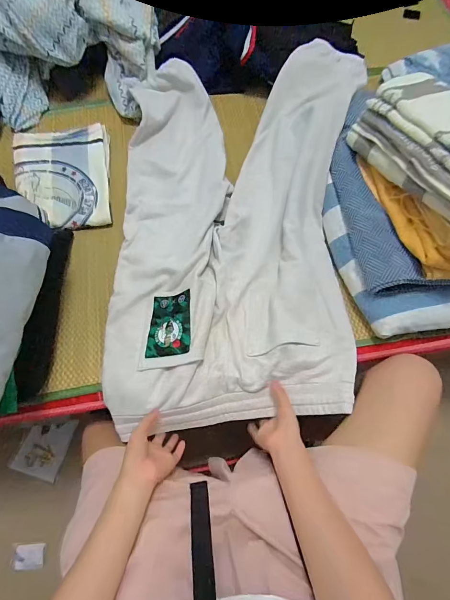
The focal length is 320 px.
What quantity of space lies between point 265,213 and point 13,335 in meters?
0.52

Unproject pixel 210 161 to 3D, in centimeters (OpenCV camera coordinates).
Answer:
(-3.3, -31.5, 72.4)

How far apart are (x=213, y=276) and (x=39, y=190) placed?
442 mm

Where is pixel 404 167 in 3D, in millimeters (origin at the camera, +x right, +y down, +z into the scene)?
(295, -218, 522)

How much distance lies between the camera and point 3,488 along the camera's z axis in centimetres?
91.8

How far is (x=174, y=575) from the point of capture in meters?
0.36

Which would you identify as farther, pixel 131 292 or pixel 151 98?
pixel 151 98

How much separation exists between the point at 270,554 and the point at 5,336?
1.384ft

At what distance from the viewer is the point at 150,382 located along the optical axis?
1.781 ft

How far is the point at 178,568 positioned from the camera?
1.198 ft

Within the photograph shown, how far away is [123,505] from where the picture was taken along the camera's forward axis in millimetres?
409

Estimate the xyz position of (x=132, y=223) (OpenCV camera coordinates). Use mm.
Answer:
(-198, -163, 678)

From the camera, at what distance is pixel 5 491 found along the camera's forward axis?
92.0 centimetres

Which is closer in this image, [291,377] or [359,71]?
[291,377]

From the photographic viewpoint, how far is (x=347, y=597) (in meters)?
0.30

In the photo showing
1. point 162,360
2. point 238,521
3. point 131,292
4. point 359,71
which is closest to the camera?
point 238,521

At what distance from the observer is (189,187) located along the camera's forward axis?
2.327 ft

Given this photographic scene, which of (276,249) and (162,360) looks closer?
(162,360)

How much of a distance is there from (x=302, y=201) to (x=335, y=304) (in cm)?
22.3

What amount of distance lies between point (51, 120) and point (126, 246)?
0.44 metres

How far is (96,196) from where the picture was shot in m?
0.71

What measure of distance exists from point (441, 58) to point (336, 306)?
669mm

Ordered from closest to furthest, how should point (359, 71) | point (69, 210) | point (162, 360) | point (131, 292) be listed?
point (162, 360)
point (131, 292)
point (69, 210)
point (359, 71)
